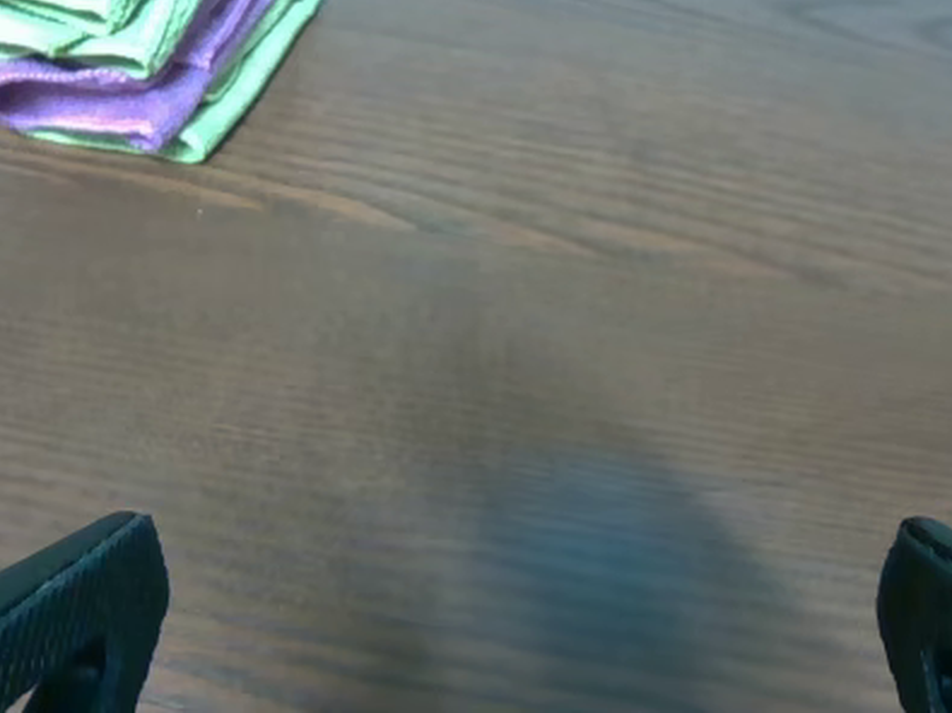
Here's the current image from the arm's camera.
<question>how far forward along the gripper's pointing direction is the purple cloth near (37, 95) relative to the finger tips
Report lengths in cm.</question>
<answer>23.0 cm</answer>
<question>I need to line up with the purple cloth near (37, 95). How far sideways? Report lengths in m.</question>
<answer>left 0.185 m</answer>
